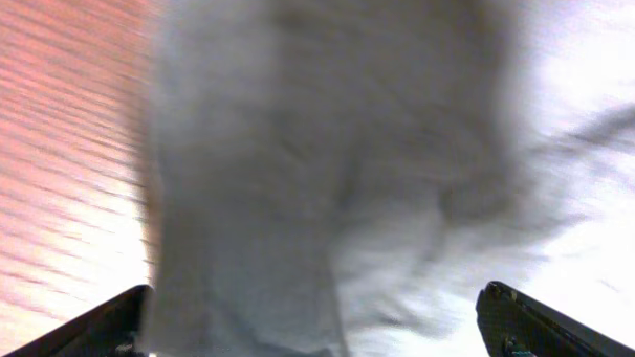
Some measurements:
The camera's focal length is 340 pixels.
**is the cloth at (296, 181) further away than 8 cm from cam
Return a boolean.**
True

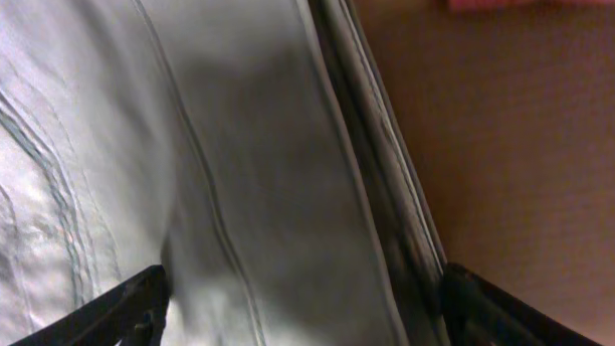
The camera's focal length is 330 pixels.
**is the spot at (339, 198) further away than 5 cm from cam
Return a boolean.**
True

